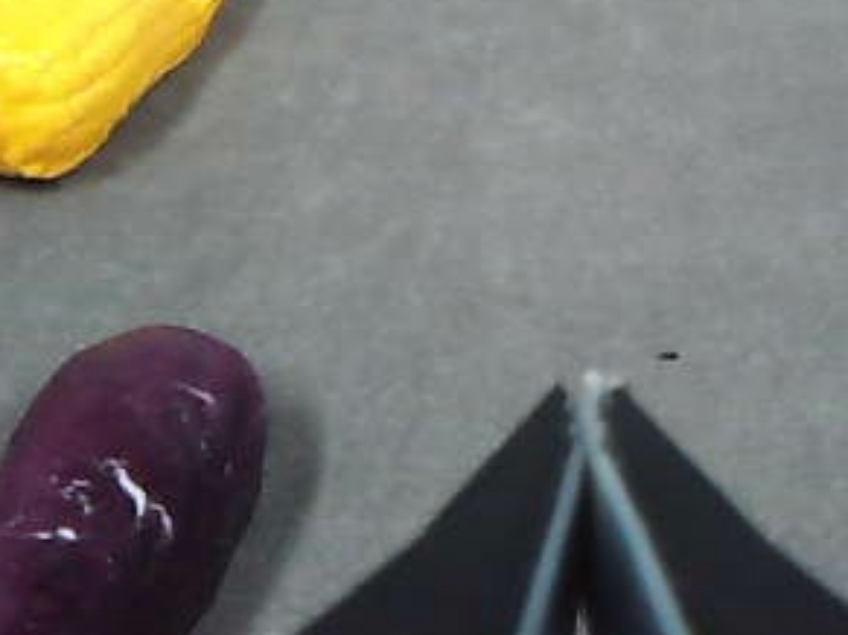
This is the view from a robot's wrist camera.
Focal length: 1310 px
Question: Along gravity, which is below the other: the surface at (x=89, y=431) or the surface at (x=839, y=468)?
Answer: the surface at (x=839, y=468)

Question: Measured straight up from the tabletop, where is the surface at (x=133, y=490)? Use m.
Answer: 0.041 metres

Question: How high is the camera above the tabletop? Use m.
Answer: 0.212 metres

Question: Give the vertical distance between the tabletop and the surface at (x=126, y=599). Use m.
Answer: 0.034 metres

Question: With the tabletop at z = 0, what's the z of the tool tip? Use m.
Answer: 0.116 metres

